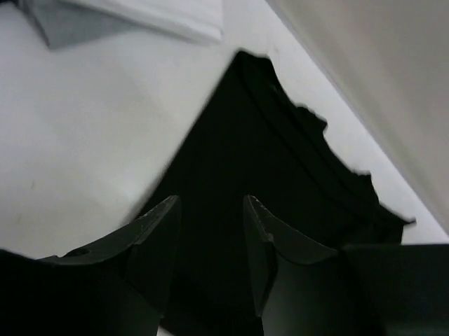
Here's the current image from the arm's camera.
Q: how far is the black garment near (x=253, y=143) away from the gripper tips
Use cm. Just the number.
A: 17.0
Q: Fingertips: closer than 9 cm to the white garment near (x=192, y=19)?
A: no
